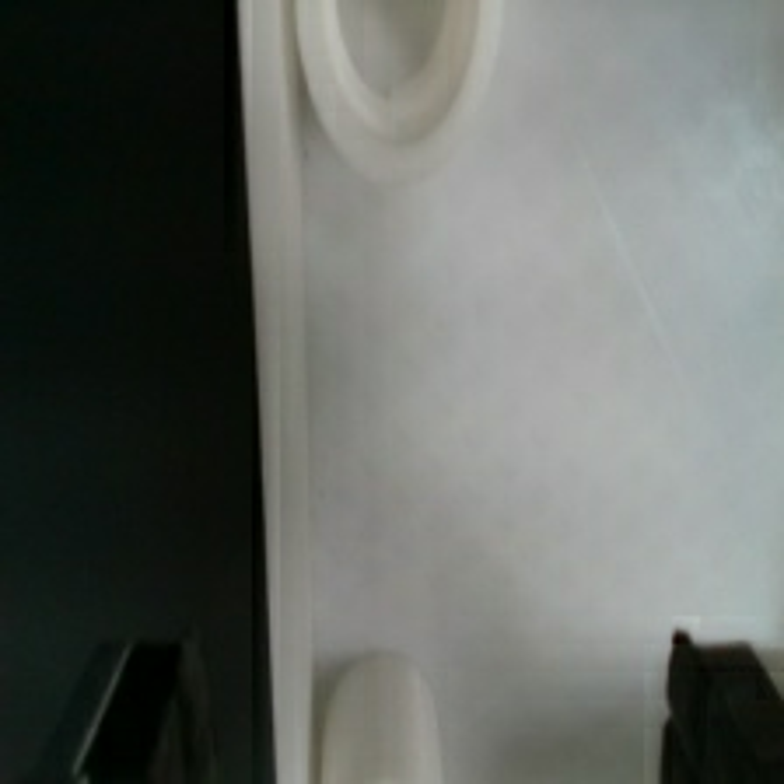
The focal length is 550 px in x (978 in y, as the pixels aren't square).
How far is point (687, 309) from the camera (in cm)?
13.4
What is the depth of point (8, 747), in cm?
16.1
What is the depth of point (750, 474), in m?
0.147
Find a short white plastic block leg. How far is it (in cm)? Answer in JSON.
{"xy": [383, 729], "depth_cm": 14.4}
